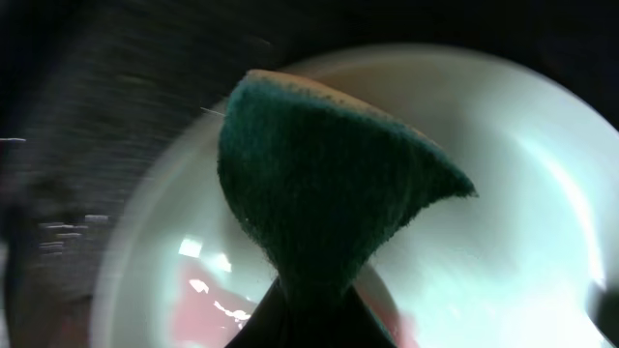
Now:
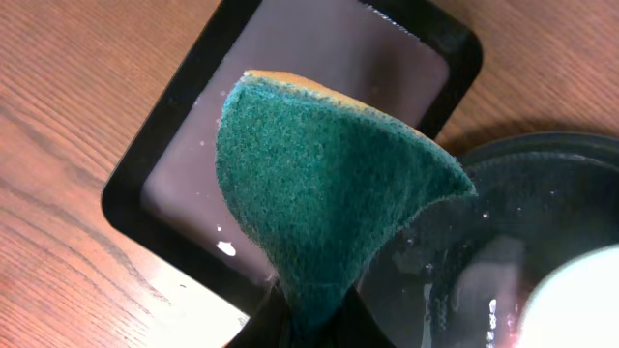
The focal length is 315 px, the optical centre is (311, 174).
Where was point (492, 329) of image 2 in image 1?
out of view
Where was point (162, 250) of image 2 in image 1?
out of view
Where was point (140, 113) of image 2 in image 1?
out of view
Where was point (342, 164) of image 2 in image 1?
moved
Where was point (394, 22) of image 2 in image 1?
out of view
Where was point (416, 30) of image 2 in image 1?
out of view
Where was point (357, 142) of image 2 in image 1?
moved
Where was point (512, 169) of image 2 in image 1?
out of view
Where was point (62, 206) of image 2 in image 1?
out of view
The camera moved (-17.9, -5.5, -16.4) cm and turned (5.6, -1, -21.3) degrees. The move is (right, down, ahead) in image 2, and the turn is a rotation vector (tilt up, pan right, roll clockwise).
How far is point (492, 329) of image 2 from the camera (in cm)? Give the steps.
In image 1: out of view, so can't triangulate
Depth ≈ 27.8 cm
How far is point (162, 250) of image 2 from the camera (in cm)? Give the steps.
In image 1: out of view, so can't triangulate
Depth ≈ 24.4 cm
